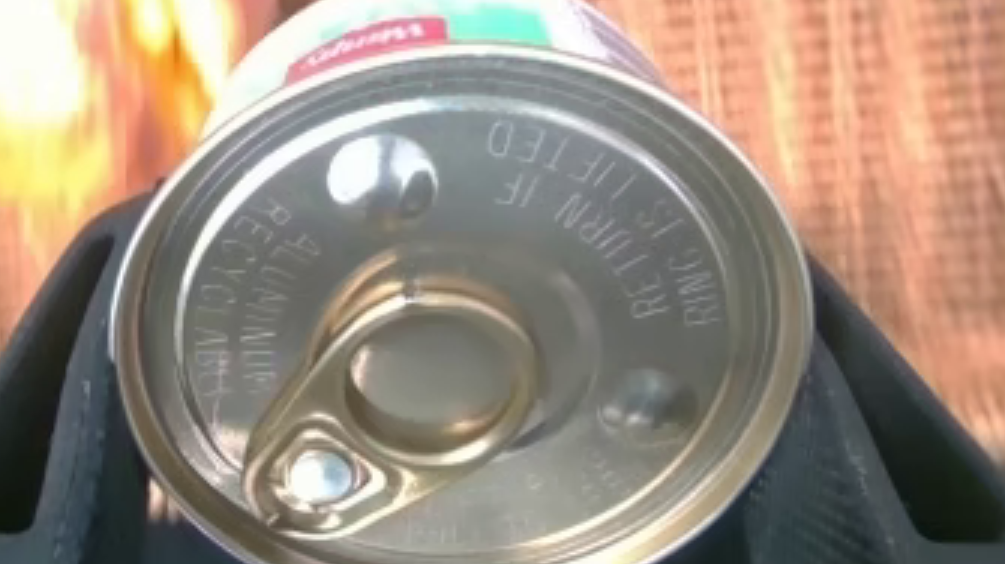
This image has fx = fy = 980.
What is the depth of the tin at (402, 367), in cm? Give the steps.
Real span ~ 6.4 cm
Edge pixels: (226, 544), (670, 100)
Apparent span = sqrt((670 - 226)**2 + (544 - 100)**2) = 628 px
Depth = focal length * real span / apparent span = 980 * 6.4 / 628 = 10.0 cm
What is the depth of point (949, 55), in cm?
21.5
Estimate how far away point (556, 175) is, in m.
0.093
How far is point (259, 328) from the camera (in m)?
0.099
